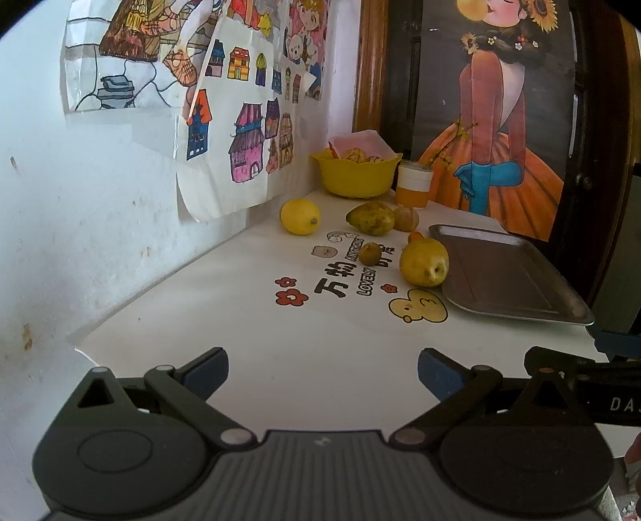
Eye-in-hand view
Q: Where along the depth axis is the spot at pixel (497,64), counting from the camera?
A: 67.7 cm.
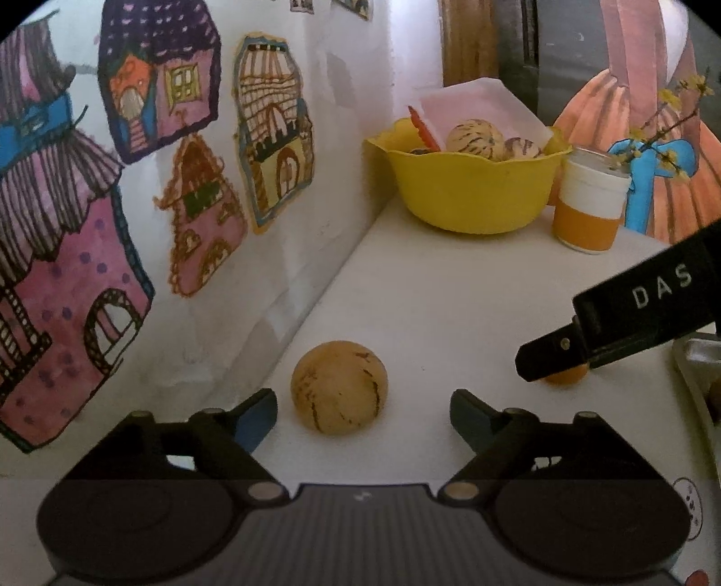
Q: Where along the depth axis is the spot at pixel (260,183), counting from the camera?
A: 14.6 cm.
